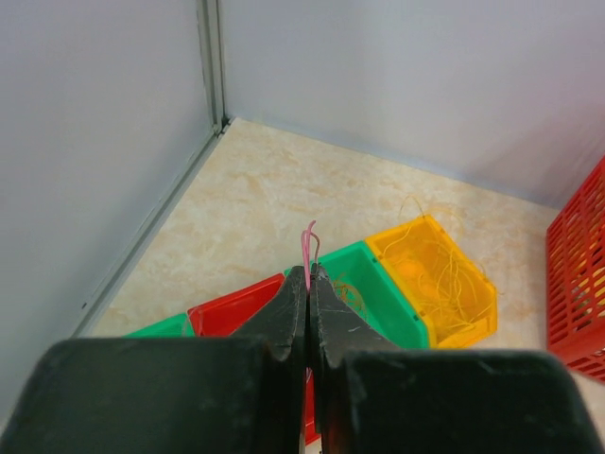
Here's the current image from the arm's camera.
Question: Tell me if the surface at (130, 55) is nearer to the camera than 0.2 m.
Answer: no

Question: The surface at (493, 269) further away than the surface at (221, 299)?
Answer: yes

Question: Say the depth of the surface at (346, 54).
Answer: ~0.611 m

Question: Estimate the extra distance from the camera to the surface at (425, 160) compared with the surface at (475, 376).
Answer: ~0.689 m

Question: how far away is the surface at (196, 307) from the camera in this shot
Answer: ~0.415 m

Question: Length of the straight line joining the surface at (425, 160) and the surface at (493, 269)?
Answer: ~0.245 m

